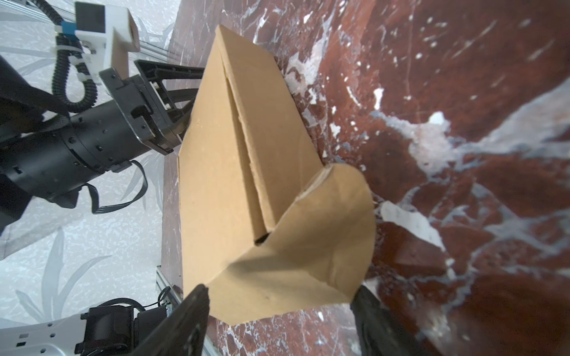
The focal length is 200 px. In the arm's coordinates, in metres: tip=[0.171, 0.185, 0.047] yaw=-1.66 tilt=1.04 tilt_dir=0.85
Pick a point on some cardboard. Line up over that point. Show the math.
Cardboard: at (258, 187)
Going straight down, the gripper lands at: (335, 274)
Error right in the picture ≈ -0.004 m
Error up in the picture ≈ 0.047 m
Picture right, in the arm's axes = (cos(yaw), sin(yaw)) = (cos(-1.66), sin(-1.66)) = (-0.089, -0.996)
Picture up, in the arm's axes = (-sin(yaw), cos(yaw)) = (0.996, -0.089)
Move = error right × picture right + error up × picture up = -0.004 × (-0.089, -0.996) + 0.047 × (0.996, -0.089) = (0.047, 0.000) m
New position = tip + move = (0.171, 0.185) + (0.047, 0.000) = (0.218, 0.185) m
Length of the move = √(0.047² + 0.000²) = 0.047 m
Lined up to begin with (within 0.02 m)? 0.047 ≥ 0.02, so no
